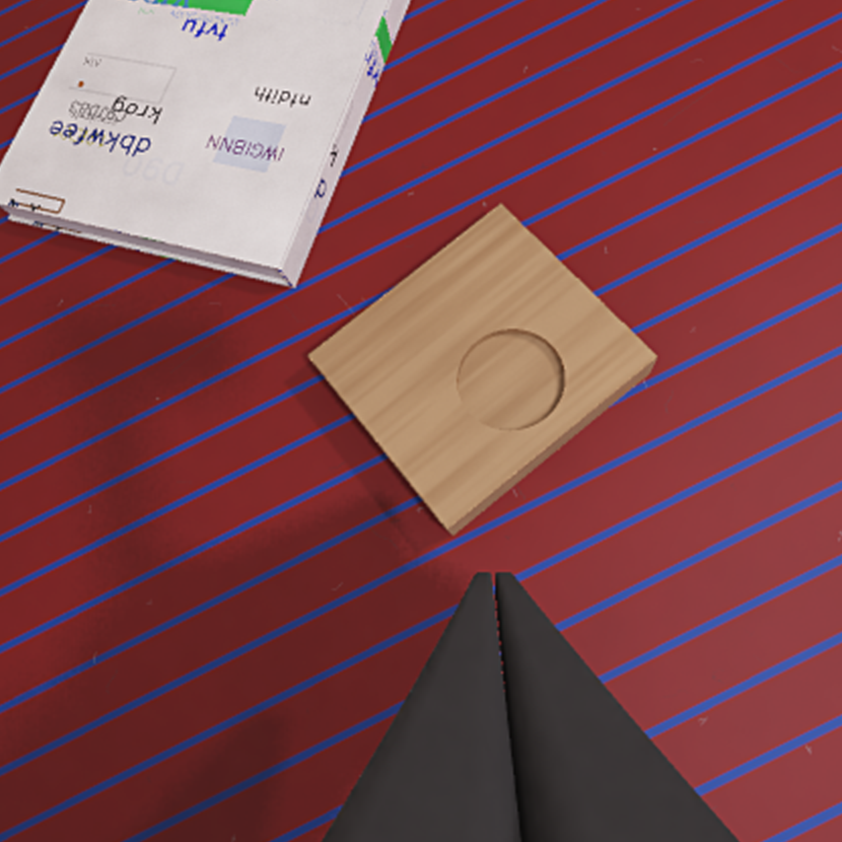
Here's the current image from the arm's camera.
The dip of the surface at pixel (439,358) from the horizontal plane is 0 degrees.
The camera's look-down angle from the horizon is 70 degrees.
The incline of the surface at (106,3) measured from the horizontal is 0 degrees.
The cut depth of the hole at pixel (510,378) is 0.4 centimeters.
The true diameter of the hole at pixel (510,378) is 3.9 centimeters.
